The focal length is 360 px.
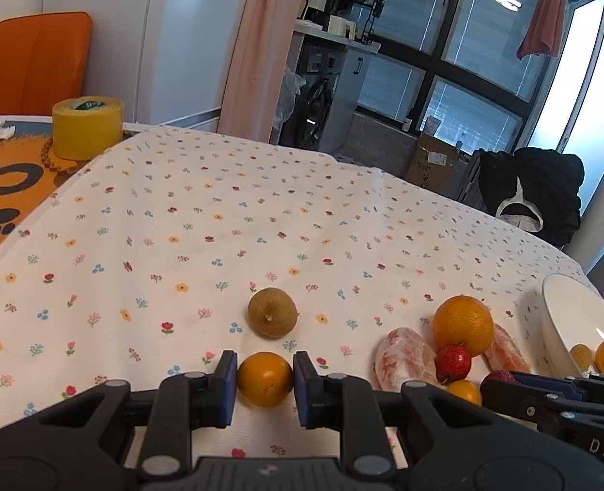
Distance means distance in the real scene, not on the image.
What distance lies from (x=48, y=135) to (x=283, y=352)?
0.377 meters

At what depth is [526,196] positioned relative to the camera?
1046mm

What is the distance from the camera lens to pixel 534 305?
1.022 feet

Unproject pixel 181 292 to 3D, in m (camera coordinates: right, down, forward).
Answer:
(-0.071, 0.027, 0.204)

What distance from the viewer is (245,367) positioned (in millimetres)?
139

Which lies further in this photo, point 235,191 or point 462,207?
point 462,207

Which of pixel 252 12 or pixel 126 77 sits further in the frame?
pixel 252 12

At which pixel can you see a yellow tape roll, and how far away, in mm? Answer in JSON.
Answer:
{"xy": [87, 128], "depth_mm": 297}

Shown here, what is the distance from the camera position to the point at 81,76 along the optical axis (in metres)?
0.666

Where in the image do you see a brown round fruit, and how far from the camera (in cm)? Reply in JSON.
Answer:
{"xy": [272, 312], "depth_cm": 18.7}

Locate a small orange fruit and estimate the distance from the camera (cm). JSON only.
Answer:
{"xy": [265, 377], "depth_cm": 13.4}

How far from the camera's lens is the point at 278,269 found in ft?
0.808

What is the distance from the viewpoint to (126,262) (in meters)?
0.196

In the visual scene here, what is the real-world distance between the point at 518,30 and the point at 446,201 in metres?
2.549

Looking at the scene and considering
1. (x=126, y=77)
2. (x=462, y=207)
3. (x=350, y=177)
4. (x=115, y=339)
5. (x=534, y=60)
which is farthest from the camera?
(x=534, y=60)

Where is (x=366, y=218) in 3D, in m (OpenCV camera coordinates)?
(0.061, -0.026, 0.333)

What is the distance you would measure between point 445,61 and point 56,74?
2517mm

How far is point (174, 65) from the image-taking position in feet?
2.549

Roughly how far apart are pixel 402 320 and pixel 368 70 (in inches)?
107.78

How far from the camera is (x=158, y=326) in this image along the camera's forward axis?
0.588 feet
